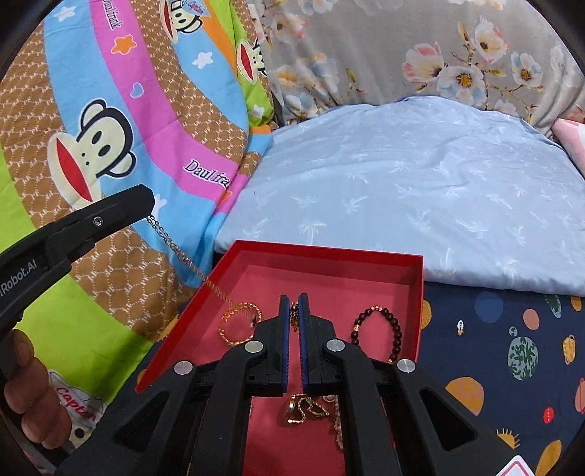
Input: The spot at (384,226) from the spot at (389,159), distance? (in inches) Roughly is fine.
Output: 9 in
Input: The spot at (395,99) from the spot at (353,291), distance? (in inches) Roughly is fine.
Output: 34 in
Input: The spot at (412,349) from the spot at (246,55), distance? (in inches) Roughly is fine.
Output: 36 in
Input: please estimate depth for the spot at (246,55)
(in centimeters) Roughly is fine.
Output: 58 cm
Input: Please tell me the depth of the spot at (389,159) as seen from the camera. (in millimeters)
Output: 415 mm
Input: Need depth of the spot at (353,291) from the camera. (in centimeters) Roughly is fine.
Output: 25 cm
